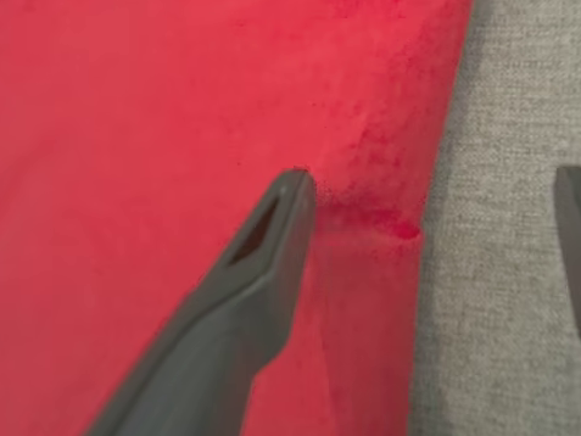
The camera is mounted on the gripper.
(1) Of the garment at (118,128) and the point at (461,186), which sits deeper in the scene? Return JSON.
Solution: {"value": "garment at (118,128)"}
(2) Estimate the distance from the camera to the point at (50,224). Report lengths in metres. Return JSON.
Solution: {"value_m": 0.162}
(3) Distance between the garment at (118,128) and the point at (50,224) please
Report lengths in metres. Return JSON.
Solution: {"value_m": 0.030}
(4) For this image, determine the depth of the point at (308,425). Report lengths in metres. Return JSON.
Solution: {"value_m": 0.123}
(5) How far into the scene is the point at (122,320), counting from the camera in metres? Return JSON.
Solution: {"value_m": 0.146}
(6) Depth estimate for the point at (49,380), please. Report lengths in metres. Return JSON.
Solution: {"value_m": 0.156}
